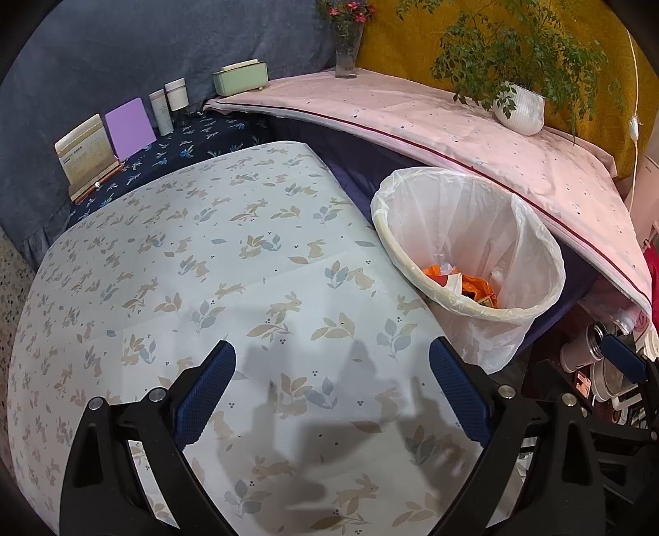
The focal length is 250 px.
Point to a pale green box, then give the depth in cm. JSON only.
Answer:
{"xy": [241, 76], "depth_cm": 66.4}

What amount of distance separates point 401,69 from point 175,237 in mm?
1133

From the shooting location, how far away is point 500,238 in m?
0.322

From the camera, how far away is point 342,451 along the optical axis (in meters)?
0.132

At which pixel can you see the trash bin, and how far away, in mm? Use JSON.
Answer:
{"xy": [470, 264], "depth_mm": 393}

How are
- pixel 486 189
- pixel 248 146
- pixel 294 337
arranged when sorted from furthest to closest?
pixel 248 146 → pixel 486 189 → pixel 294 337

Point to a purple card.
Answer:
(130, 128)

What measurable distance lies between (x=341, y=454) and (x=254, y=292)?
148 mm

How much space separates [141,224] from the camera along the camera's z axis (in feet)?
0.977

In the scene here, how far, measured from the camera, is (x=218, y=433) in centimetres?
13.8

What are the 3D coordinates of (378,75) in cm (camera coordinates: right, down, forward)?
(21.9, -88.2, 90.4)

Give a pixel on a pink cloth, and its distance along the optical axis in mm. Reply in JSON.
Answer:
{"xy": [474, 136], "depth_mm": 398}

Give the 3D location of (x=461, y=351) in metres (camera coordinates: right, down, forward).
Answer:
(0.137, 0.088, 0.230)

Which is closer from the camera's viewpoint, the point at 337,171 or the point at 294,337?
the point at 294,337

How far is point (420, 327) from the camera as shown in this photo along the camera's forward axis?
18.5cm

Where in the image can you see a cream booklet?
(85, 151)

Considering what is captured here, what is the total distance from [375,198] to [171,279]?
0.237 meters

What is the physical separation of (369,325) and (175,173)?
443 mm

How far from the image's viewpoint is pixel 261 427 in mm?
143

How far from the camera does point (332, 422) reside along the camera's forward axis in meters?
0.146

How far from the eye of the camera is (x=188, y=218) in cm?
29.4

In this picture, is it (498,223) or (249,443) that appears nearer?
(249,443)

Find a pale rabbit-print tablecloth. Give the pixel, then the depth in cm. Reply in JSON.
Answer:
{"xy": [231, 256], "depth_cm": 24.6}
